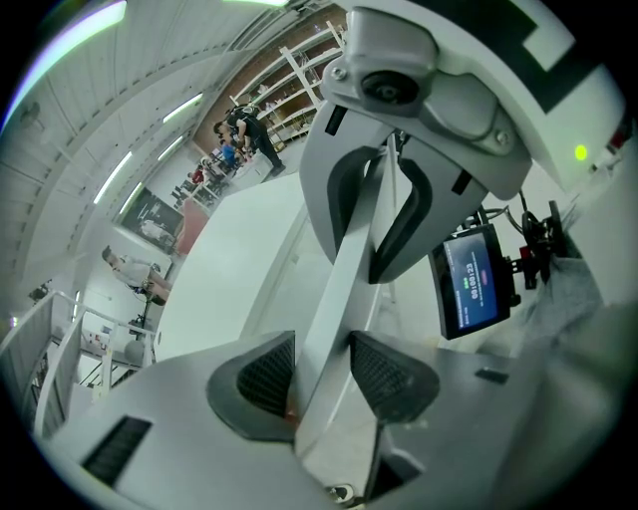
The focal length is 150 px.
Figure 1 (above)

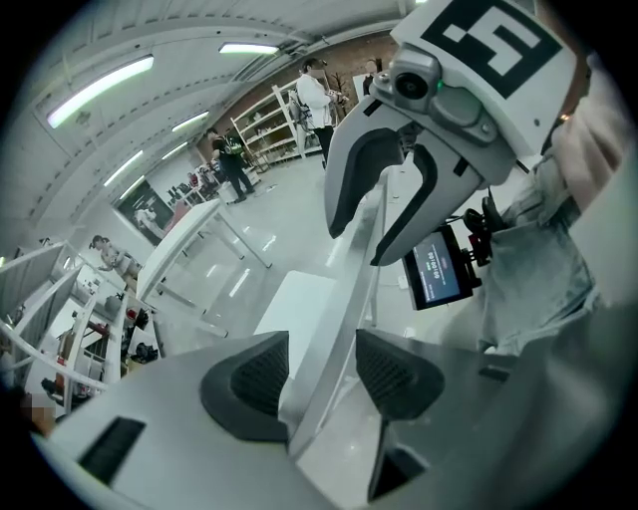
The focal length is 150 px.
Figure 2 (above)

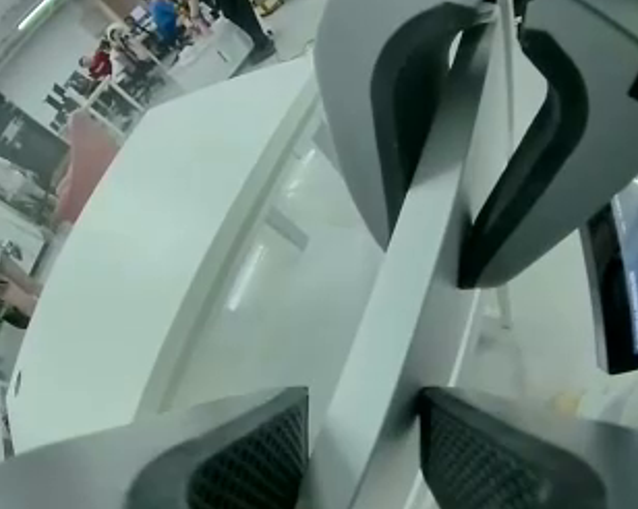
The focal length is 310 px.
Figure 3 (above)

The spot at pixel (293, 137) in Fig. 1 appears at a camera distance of 347.6 centimeters.
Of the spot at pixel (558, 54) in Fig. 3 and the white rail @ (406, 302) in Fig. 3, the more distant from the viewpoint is the white rail @ (406, 302) in Fig. 3.
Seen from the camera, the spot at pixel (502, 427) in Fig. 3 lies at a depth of 6.6 centimeters.
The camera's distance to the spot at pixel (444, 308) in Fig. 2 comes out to 78.2 centimeters.
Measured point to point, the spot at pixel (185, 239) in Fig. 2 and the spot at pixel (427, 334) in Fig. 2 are 159.7 centimeters apart.
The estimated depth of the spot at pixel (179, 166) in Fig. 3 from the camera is 45.7 centimeters.
